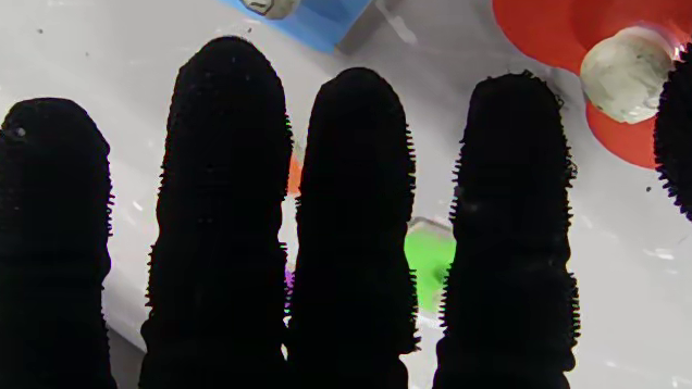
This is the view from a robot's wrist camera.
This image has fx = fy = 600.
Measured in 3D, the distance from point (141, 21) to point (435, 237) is 4.0 in.
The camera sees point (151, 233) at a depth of 11.9 in.
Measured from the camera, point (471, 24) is 4.3 in away.
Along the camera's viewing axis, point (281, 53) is 5.7 in out.
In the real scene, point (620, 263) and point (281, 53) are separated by 3.7 in, point to point.
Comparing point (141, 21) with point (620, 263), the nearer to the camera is point (620, 263).
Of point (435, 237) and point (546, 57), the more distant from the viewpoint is point (435, 237).
